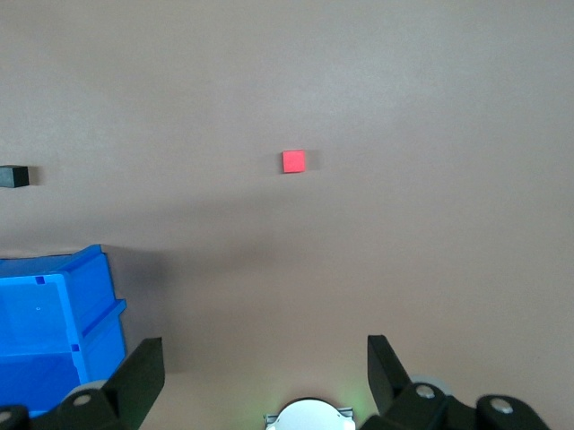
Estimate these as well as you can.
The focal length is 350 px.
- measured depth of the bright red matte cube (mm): 578
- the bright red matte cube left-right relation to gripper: right
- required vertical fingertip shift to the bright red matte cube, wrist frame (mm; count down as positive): -106
